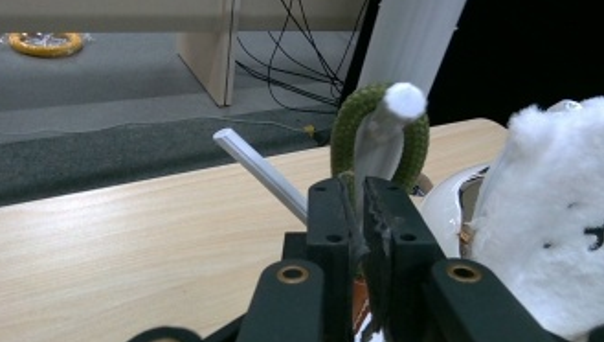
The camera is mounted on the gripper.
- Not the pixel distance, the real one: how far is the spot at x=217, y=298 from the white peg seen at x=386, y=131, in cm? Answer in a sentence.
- The white peg seen at x=386, y=131 lies at a distance from the spot at x=217, y=298 of about 21.3cm.
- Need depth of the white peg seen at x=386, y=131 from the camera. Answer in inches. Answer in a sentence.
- The white peg seen at x=386, y=131 lies at roughly 4.1in from the camera.
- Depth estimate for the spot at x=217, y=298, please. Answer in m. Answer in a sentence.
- The distance from the camera to the spot at x=217, y=298 is 0.275m.
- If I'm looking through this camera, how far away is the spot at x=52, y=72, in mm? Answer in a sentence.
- The spot at x=52, y=72 has a depth from the camera of 1618mm.
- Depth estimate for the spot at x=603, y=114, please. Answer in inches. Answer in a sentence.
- The distance from the camera to the spot at x=603, y=114 is 7.8in.
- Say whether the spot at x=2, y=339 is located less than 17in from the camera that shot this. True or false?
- True
